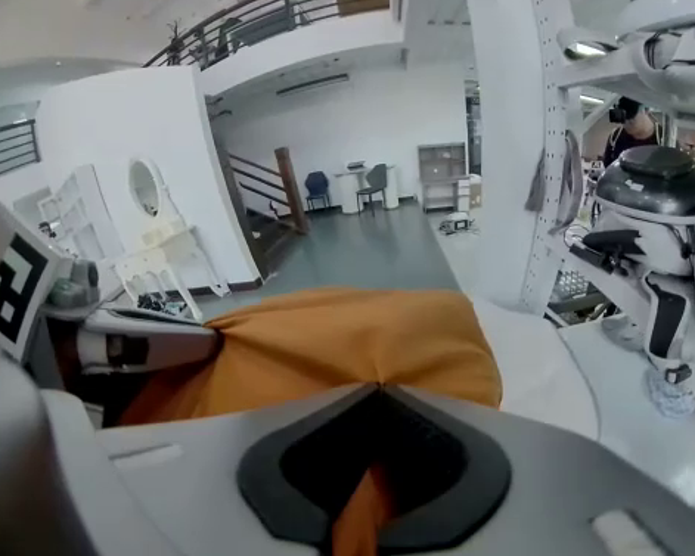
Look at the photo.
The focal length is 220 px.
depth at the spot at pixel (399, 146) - 3391 millimeters
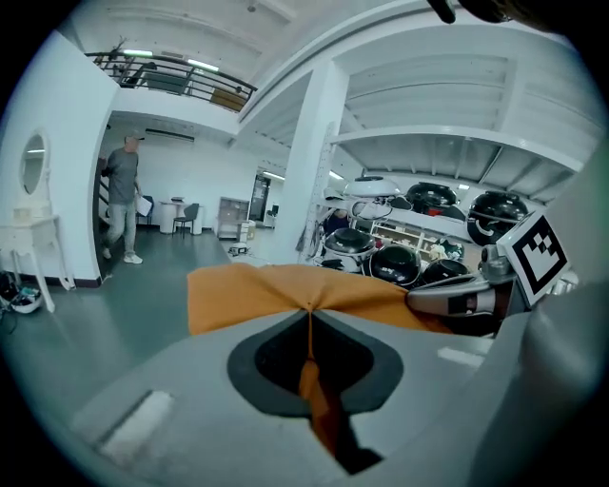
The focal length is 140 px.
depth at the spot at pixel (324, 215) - 988 millimeters
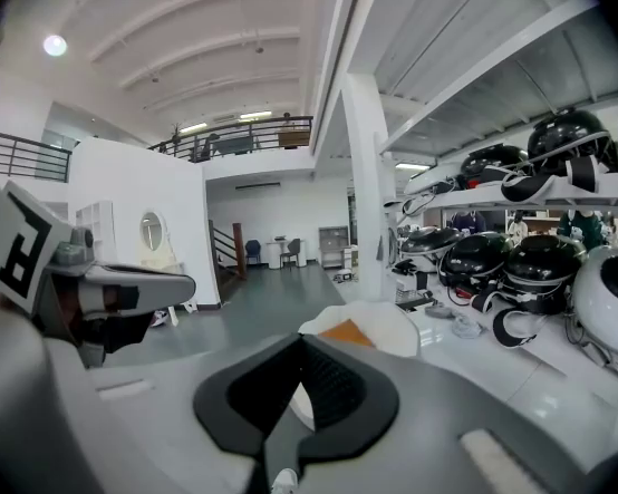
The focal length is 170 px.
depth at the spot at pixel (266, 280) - 3403 millimeters
